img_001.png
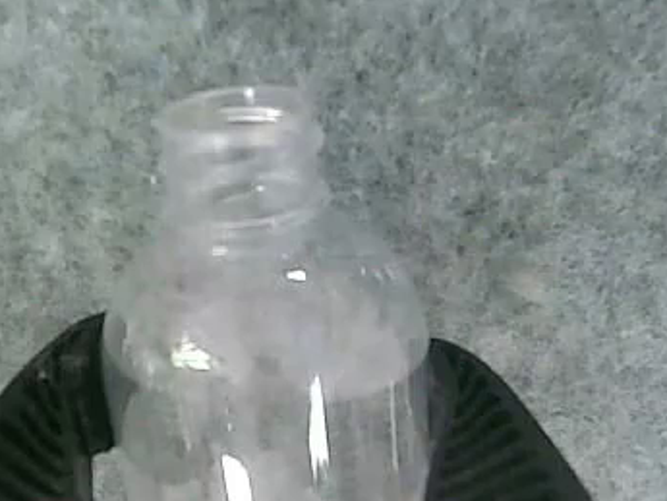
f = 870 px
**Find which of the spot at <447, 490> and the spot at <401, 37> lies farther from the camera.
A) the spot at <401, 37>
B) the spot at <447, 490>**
A)

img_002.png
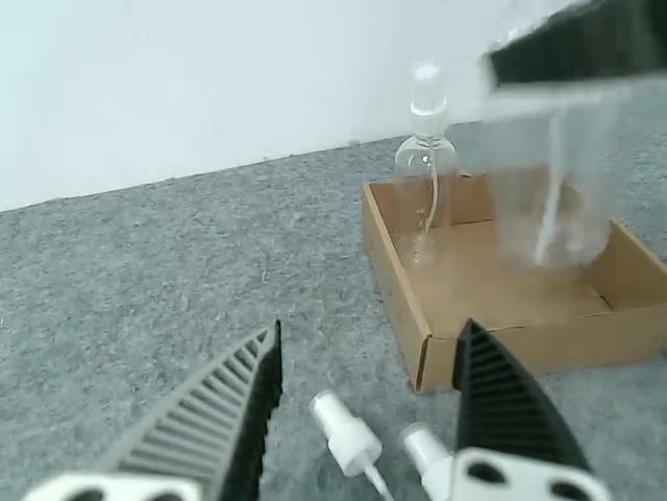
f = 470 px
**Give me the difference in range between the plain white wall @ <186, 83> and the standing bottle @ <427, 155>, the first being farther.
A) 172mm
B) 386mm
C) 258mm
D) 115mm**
D)

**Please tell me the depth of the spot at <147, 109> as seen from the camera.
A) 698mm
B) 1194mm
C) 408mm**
C)

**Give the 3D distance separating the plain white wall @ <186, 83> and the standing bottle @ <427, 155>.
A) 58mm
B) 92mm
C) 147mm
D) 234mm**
D)

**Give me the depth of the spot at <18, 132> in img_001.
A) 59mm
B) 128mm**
B)

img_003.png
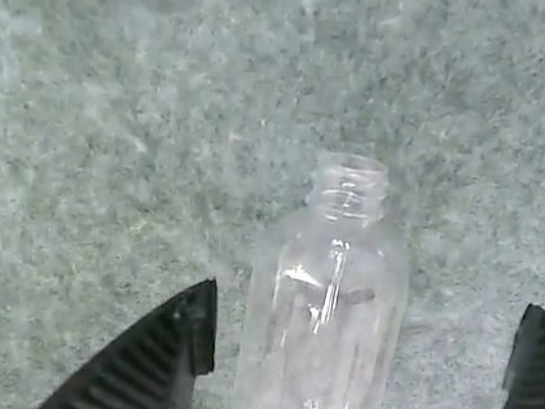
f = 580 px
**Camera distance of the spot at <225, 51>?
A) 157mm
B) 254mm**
A)

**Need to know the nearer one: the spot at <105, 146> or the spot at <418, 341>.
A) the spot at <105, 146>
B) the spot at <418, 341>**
A)

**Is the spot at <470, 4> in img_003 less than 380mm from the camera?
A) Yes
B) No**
A)

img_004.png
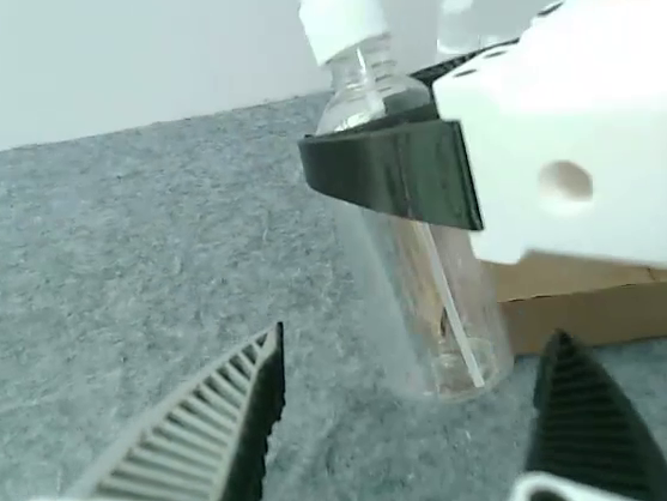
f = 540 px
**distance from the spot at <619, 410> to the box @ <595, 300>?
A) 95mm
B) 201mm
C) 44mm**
B)

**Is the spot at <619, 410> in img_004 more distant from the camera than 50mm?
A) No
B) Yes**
B)

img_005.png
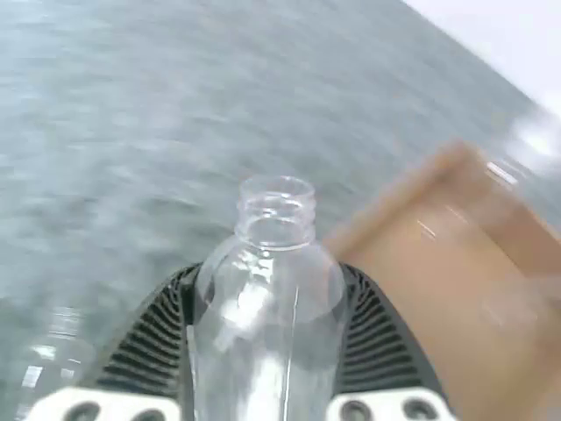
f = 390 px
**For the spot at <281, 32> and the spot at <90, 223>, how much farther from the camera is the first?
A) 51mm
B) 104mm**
B)

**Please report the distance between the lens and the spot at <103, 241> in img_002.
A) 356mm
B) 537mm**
A)

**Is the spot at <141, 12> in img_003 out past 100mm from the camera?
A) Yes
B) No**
A)

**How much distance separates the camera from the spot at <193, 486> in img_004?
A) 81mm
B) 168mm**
A)

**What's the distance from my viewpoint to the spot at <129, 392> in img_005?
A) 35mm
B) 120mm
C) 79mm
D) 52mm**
C)

